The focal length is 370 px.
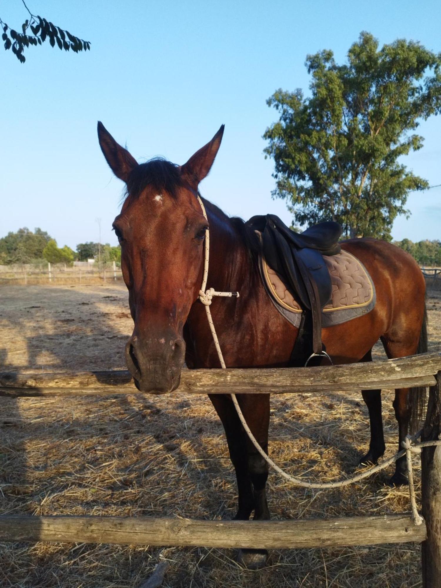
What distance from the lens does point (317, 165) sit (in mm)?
20812

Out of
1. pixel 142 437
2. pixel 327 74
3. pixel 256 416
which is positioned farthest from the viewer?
pixel 327 74

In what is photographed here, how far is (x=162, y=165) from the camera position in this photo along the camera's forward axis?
6.07ft

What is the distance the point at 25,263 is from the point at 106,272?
18.6 m

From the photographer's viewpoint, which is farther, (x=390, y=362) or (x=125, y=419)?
(x=125, y=419)

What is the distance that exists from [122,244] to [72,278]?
31992 mm

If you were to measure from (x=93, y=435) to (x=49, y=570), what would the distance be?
75.2 inches

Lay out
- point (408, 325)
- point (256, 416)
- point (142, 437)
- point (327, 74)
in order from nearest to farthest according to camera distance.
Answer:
point (256, 416) < point (408, 325) < point (142, 437) < point (327, 74)

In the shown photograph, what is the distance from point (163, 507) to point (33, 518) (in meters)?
1.33

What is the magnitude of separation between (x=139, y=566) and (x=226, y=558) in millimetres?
543

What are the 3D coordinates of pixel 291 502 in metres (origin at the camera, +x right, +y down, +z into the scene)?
(0.54, 1.59, 2.81)

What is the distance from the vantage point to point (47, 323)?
11.4 meters

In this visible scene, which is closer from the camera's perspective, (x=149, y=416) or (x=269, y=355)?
(x=269, y=355)

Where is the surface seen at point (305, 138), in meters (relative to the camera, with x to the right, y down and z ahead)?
(4.67, -8.51, 20.19)

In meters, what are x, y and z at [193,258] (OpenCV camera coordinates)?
(-0.13, -0.17, 1.79)

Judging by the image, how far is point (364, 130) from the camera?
21.0m

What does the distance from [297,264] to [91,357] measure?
6.12 m

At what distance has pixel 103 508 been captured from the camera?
2.80 metres

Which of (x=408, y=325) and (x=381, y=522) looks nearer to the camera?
(x=381, y=522)

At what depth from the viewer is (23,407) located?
4980 mm

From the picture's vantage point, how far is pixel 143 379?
1.51 meters

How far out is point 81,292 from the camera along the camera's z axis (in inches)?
866

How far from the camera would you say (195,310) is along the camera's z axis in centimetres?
209
